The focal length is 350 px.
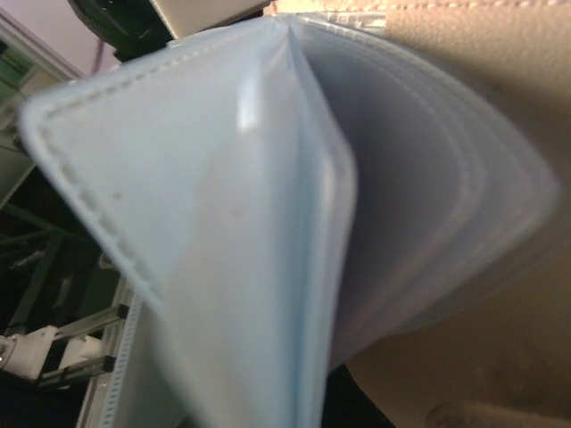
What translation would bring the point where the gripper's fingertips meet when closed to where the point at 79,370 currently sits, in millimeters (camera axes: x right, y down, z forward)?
(-448, 317, 669)

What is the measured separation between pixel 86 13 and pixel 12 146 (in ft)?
2.329

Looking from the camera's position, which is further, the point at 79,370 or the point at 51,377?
the point at 51,377

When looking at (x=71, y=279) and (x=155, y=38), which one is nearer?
(x=155, y=38)

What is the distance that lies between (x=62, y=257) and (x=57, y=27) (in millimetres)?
3449

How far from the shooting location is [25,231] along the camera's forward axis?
130.33 inches

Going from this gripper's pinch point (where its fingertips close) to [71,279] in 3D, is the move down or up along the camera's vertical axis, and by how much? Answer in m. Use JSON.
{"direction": "down", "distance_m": 0.610}

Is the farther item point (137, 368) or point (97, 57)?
point (137, 368)

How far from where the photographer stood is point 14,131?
773 mm

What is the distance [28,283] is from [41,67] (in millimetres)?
3311

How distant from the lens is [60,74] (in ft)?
2.079

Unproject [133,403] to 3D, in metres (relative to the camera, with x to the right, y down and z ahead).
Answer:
(-0.272, 0.350, 0.632)

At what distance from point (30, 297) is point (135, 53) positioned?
141.61 inches

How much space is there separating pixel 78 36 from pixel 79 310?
2.847 m

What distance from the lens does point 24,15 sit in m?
0.575

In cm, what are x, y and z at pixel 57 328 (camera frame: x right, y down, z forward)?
(-59.7, 31.0, 91.9)

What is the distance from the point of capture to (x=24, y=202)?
331.5 cm

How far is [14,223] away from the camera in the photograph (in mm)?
3242

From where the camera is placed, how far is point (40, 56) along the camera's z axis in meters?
0.609

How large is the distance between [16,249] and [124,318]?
3.283m

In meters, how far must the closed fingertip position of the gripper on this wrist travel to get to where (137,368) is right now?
0.699

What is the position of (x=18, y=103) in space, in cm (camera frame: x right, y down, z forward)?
(-58.4, -23.8, 76.5)

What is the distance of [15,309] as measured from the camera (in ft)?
9.646

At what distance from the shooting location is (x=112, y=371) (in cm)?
72.1

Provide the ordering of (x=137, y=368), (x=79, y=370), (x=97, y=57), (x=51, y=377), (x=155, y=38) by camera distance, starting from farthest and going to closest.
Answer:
(x=51, y=377)
(x=79, y=370)
(x=137, y=368)
(x=97, y=57)
(x=155, y=38)

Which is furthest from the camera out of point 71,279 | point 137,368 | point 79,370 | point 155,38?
point 71,279
